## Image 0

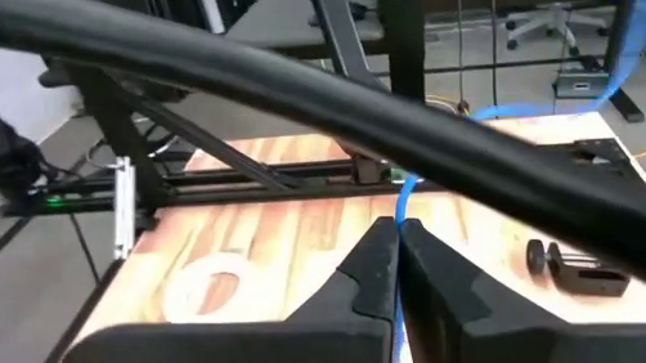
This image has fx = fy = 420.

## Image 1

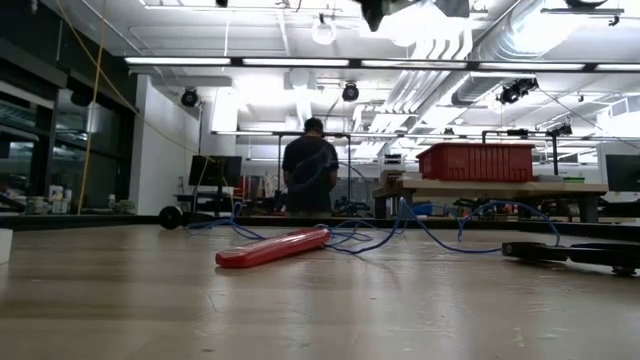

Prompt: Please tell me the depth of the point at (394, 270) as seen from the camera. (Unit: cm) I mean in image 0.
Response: 7.6

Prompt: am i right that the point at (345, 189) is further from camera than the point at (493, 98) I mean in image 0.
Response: No

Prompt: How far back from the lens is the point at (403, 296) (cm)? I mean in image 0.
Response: 9.1

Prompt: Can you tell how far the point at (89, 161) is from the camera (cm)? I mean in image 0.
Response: 243.1

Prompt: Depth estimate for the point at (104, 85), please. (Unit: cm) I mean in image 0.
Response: 57.4

